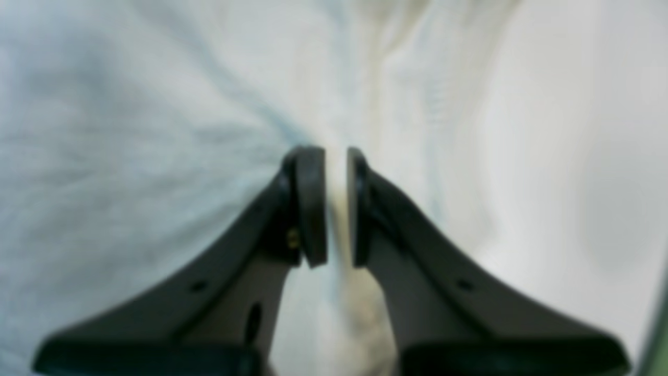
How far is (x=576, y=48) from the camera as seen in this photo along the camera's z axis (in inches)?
6.02

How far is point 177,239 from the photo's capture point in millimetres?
139

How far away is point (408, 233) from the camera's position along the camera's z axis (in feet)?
0.242

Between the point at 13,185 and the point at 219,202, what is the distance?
9.5cm

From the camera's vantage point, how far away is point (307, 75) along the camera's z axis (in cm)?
14.3

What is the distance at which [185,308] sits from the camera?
0.051 meters

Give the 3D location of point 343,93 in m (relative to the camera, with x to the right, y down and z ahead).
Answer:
(0.004, -0.048, 0.145)

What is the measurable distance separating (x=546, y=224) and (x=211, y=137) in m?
0.184

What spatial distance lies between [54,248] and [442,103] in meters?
0.204

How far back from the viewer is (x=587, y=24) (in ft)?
0.500

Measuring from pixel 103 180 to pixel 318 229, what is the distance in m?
0.114

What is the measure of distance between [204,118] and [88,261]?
88 millimetres

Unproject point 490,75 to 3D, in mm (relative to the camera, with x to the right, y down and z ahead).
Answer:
(82, -59, 150)

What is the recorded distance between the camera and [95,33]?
0.134 meters

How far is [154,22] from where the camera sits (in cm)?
13.6

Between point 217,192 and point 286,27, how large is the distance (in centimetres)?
8.9

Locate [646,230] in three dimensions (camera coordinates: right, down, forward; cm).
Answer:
(18.2, 2.5, 16.4)

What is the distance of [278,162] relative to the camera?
0.468 feet
